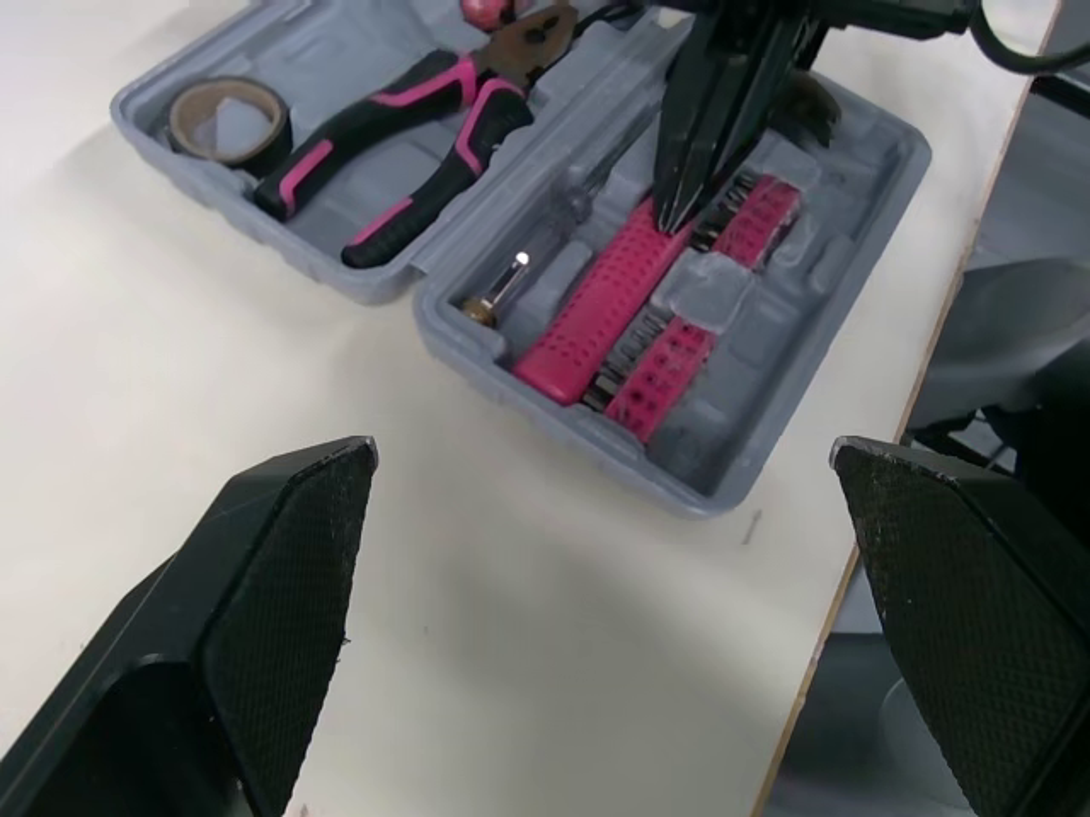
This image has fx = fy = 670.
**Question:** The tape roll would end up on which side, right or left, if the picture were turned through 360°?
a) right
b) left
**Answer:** b

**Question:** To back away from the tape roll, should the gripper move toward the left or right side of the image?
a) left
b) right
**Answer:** b

